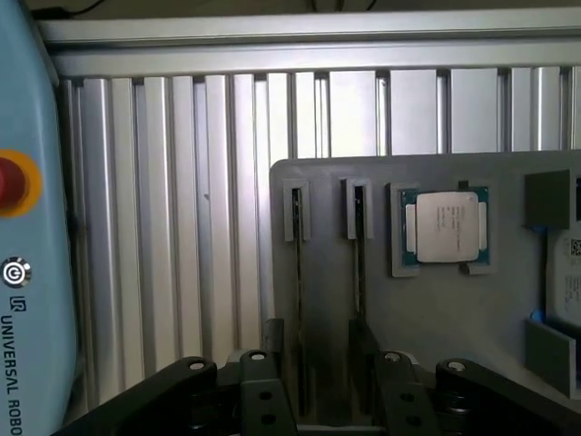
Q: Estimate depth: pixel (x=172, y=208). Report lengths in millimetres. Digits only.
A: 237
Q: For this image, determine the depth of pixel (x=353, y=187). Report lengths in millimetres. Digits only.
A: 204
Q: Between pixel (x=39, y=216) and pixel (x=455, y=175), how far is it in millimetres? Digits only.
A: 246
Q: Report the depth value at pixel (x=304, y=80). Report lengths in millimetres. Digits only.
A: 232
Q: What distance separates pixel (x=353, y=265) from the camera in millimetres? Digits only.
A: 228
